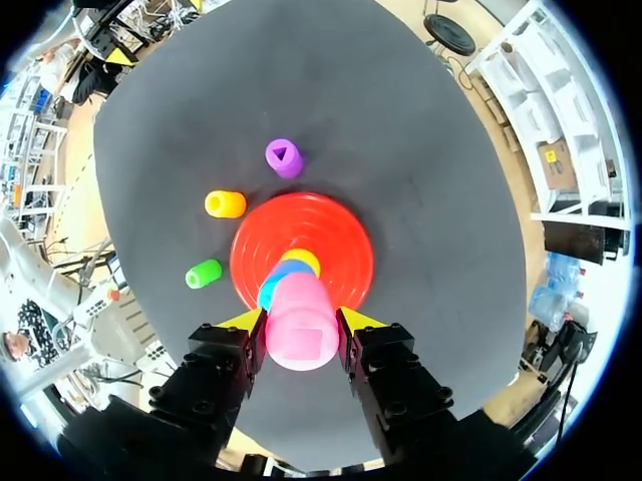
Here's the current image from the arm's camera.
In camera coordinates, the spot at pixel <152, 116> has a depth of 25.4 centimeters.
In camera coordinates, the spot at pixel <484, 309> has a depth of 23.7 centimeters.
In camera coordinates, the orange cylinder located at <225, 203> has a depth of 20.5 centimeters.
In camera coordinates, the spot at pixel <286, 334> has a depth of 7.8 centimeters.
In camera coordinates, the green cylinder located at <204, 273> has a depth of 22.7 centimeters.
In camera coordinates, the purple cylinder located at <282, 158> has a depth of 20.7 centimeters.
